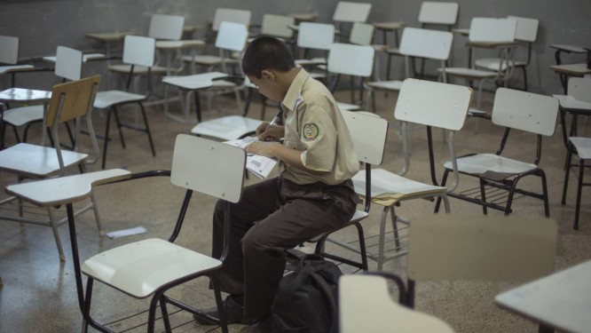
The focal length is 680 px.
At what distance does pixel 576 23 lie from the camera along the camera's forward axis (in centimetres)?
649

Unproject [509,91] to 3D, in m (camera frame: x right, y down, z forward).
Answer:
(1.15, -0.40, 3.63)

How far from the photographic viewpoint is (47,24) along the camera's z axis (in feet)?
19.2

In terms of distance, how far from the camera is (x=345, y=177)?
2527 mm

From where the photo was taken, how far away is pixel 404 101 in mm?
3574

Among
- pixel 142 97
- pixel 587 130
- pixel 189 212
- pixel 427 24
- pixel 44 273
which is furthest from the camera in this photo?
pixel 427 24

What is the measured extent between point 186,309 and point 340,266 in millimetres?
1042

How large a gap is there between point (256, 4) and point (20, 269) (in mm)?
4796

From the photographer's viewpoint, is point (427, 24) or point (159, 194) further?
point (427, 24)

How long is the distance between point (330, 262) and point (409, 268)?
82cm

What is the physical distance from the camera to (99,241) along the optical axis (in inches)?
139

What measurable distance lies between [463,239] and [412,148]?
140 inches

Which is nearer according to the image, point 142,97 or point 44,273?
point 44,273

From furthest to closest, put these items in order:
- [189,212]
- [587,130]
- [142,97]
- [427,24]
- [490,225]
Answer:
1. [427,24]
2. [587,130]
3. [142,97]
4. [189,212]
5. [490,225]

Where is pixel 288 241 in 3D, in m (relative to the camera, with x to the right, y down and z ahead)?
(-0.02, 0.27, 2.46)

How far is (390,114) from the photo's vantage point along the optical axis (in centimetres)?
634

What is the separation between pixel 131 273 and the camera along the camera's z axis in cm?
218

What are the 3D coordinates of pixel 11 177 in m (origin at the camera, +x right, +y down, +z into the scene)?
(-1.91, 0.07, 4.54)

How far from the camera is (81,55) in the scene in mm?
4238

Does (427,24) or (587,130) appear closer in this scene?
(587,130)

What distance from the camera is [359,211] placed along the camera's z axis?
2.79 metres

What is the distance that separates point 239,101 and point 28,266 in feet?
9.61

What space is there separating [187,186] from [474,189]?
88.4 inches
